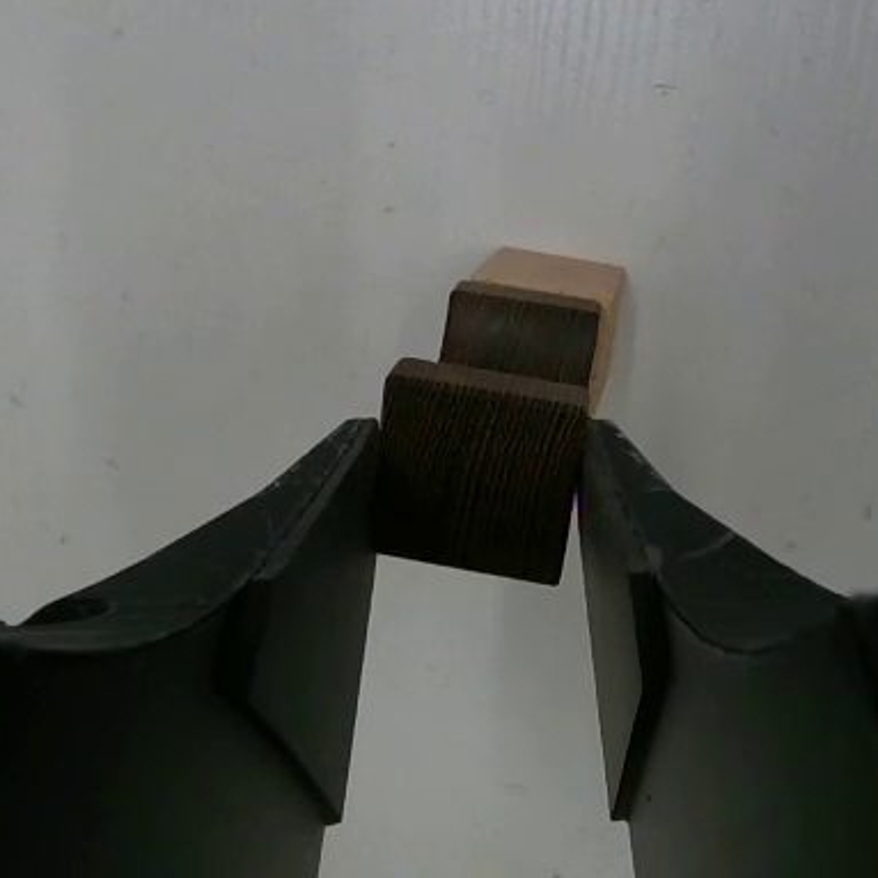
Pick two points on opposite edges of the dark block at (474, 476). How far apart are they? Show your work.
Actual span ≈ 3.0 cm
Endpoints: (459, 566), (492, 372)
Span in the image = √((492 - 459)² + (566 - 372)²) = 197 px
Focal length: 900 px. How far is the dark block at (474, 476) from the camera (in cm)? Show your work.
Distance from the camera = focal length · actual span / span in the image = 900 · 3.0 / 197 = 13.7 cm
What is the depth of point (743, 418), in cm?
21.2
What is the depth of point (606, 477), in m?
0.113
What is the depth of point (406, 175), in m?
0.212
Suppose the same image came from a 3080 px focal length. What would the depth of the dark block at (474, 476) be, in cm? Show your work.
Distance from the camera = focal length · actual span / span in the image = 3080 · 3.0 / 197 = 46.9 cm
